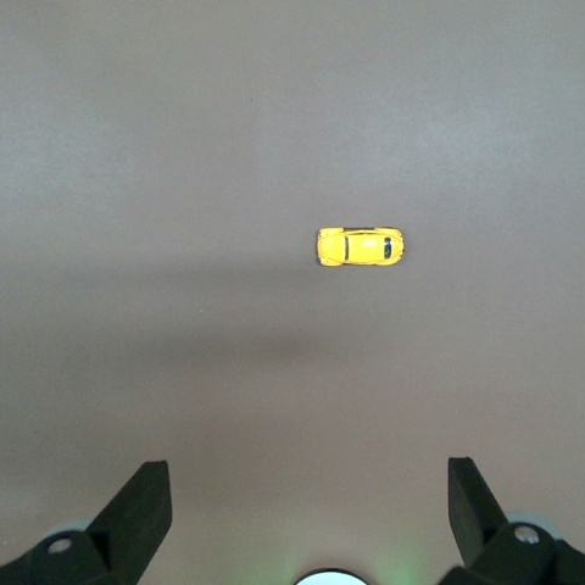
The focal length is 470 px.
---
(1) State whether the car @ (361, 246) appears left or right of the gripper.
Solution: right
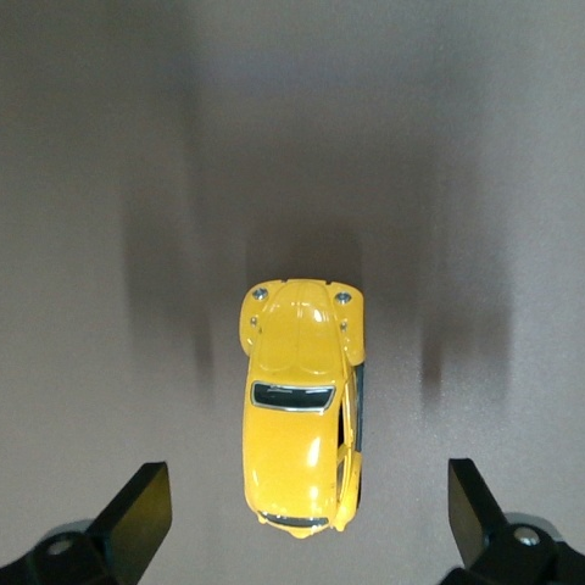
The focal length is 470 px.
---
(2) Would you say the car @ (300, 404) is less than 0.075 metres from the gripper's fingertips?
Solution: yes
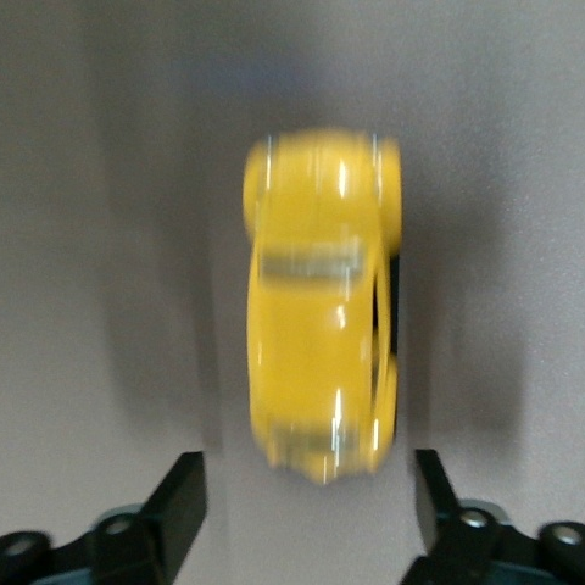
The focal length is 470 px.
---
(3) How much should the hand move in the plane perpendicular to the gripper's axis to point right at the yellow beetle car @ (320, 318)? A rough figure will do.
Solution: 0.01 metres to the right and 0.06 metres up
